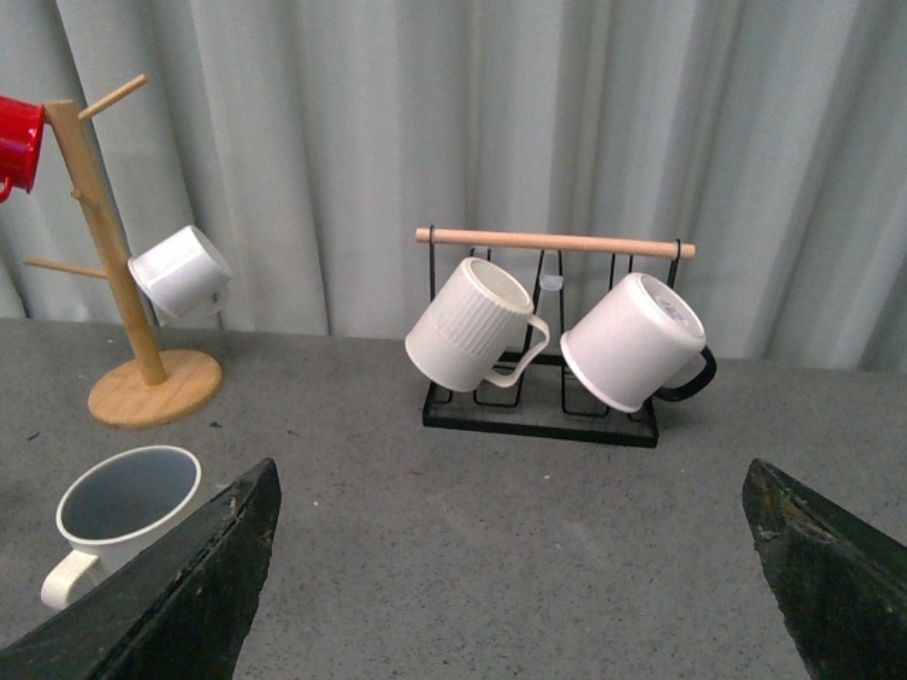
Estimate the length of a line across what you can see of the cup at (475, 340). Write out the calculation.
Real size ≈ 11.3 cm
Opposite edges: (442, 386), (518, 283)
Apparent size = √((518 − 442)² + (386 − 283)²) = 128 px
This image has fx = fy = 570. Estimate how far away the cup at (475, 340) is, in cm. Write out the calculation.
Depth = focal length × real size / apparent size = 570 × 11.3 / 128 = 50.3 cm
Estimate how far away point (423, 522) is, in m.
0.448
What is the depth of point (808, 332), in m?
0.663
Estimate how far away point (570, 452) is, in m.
0.519
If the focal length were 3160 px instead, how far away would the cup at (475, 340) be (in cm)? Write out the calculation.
Depth = focal length × real size / apparent size = 3160 × 11.3 / 128 = 279.0 cm
